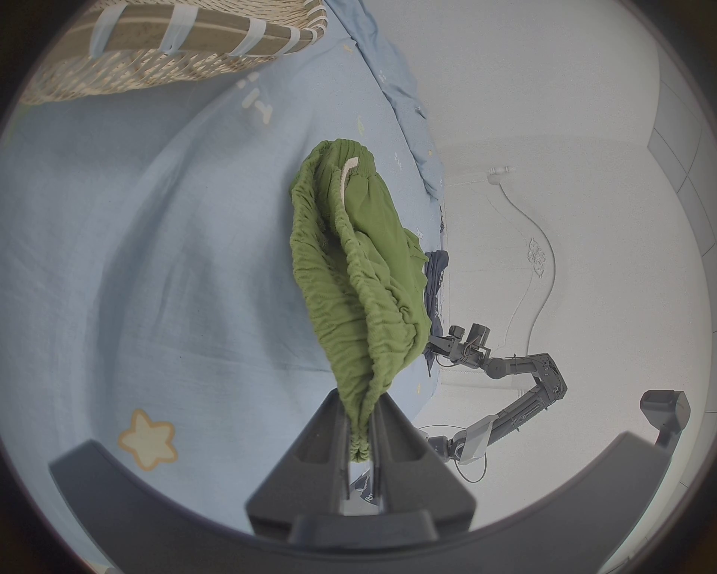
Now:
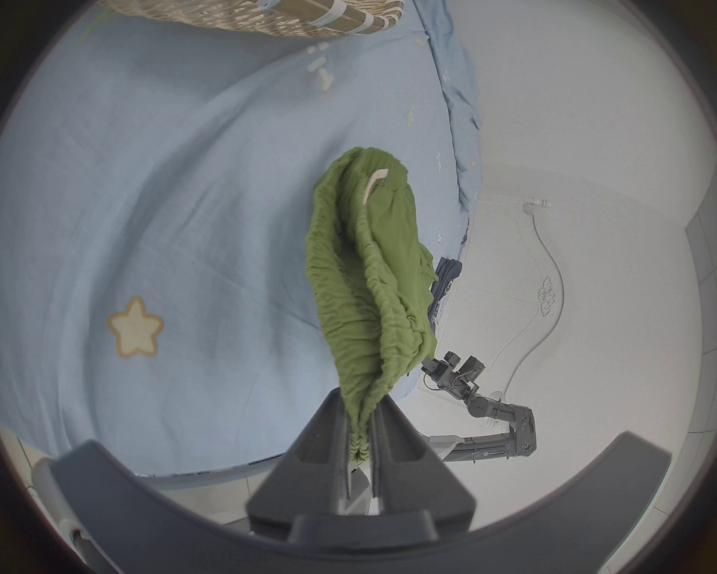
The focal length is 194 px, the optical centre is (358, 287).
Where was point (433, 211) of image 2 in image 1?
[406, 212]
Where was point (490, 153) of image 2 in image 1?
[441, 137]
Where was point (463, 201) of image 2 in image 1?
[430, 191]
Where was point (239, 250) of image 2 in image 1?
[226, 326]
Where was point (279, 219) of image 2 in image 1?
[258, 277]
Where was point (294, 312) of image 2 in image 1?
[302, 366]
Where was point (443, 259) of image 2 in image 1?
[428, 253]
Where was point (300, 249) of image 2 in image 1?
[288, 300]
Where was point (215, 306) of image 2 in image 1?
[220, 392]
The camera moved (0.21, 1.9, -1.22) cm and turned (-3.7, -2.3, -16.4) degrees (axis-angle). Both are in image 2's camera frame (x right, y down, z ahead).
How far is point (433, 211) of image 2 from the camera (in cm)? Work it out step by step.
In image 1: (406, 212)
Lens distortion: small
Corrected for the turn = (406, 212) rotated by (3.7, 2.3, 16.4) degrees = (437, 215)
Parallax in x = 437 - 433 = 4 px, too small to triangulate
Estimated depth: about 46.7 cm
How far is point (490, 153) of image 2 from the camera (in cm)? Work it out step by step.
In image 1: (441, 137)
Lens distortion: too large to triangulate
Estimated depth: about 127.4 cm
